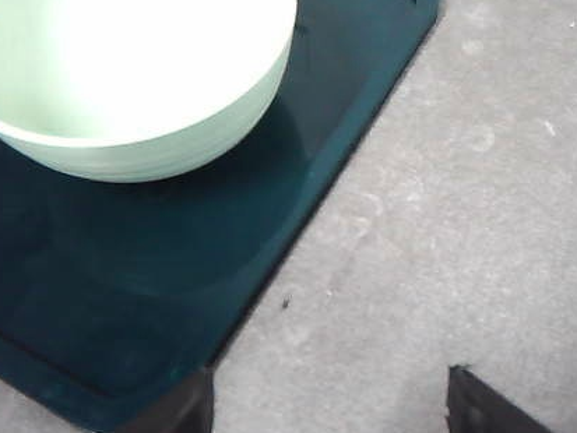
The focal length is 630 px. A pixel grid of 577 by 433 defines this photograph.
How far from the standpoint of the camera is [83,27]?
290 millimetres

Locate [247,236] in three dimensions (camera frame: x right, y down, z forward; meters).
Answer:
(-0.016, 0.008, 0.256)

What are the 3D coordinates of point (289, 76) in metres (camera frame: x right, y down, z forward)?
(0.001, -0.066, 0.301)

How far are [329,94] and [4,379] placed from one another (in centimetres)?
17.6

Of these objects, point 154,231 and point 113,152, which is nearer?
point 113,152

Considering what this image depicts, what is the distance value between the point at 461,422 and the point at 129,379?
151 millimetres

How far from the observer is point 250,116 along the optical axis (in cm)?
23.8

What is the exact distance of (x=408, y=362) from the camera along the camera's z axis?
0.228 meters

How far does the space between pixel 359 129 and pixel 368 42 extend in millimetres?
56

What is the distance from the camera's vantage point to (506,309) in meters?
0.236

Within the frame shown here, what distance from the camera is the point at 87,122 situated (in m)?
0.286

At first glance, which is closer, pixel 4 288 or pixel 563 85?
pixel 4 288

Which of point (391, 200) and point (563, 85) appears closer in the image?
point (391, 200)

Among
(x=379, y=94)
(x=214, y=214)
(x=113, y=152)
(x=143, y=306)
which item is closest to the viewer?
(x=113, y=152)

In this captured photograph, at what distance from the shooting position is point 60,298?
24.7 cm

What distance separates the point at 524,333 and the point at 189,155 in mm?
140

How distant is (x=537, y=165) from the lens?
0.269 m

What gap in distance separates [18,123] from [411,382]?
0.179 metres

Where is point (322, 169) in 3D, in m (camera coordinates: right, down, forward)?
(0.014, -0.020, 0.268)

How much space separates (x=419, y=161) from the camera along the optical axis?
0.901 feet

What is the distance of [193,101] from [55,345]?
122mm

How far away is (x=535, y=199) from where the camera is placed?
0.854 ft

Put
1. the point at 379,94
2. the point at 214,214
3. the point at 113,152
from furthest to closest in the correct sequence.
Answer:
the point at 379,94, the point at 214,214, the point at 113,152
